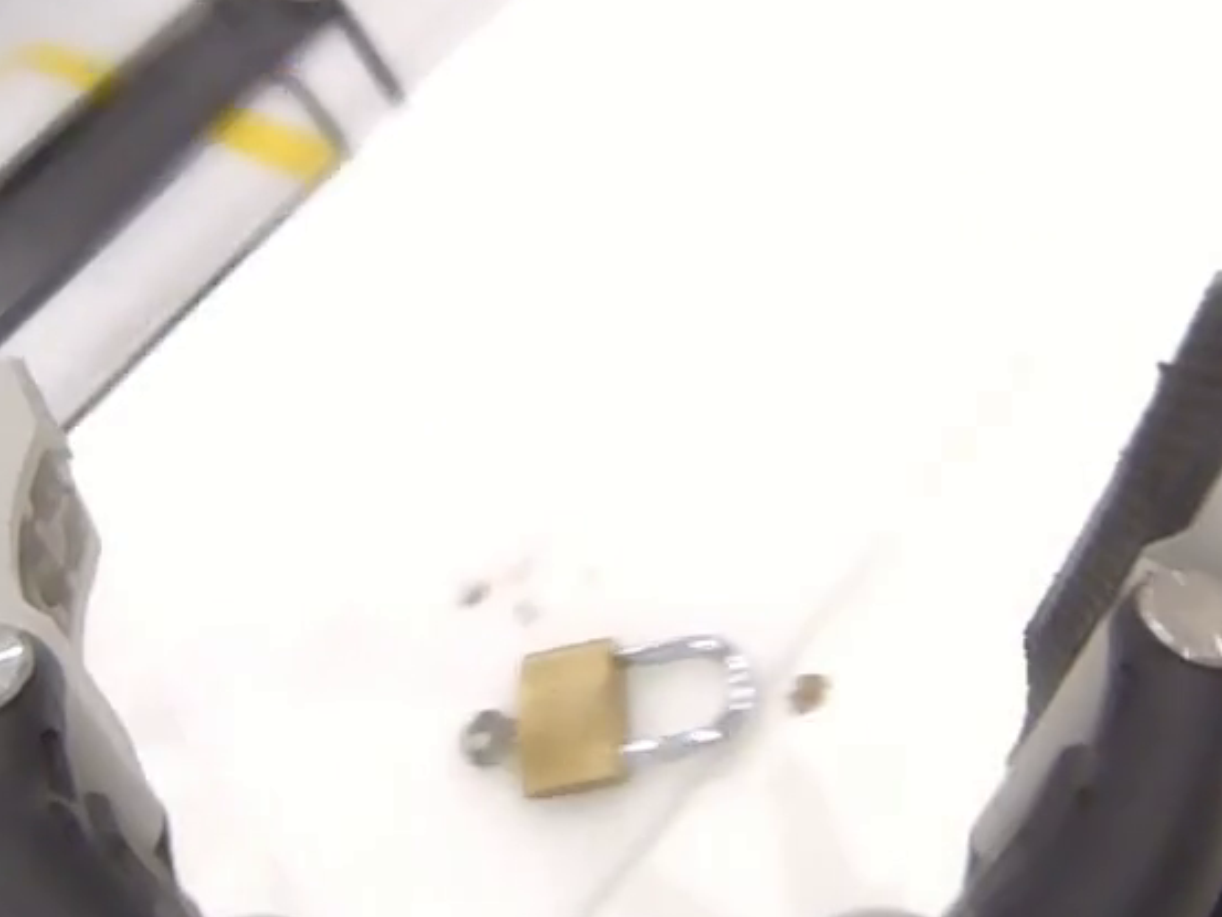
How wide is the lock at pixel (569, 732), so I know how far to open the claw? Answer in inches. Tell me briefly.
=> The span of the lock at pixel (569, 732) from edge to edge is 1.7 inches.
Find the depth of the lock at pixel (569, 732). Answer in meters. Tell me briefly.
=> The depth of the lock at pixel (569, 732) is 0.334 meters.
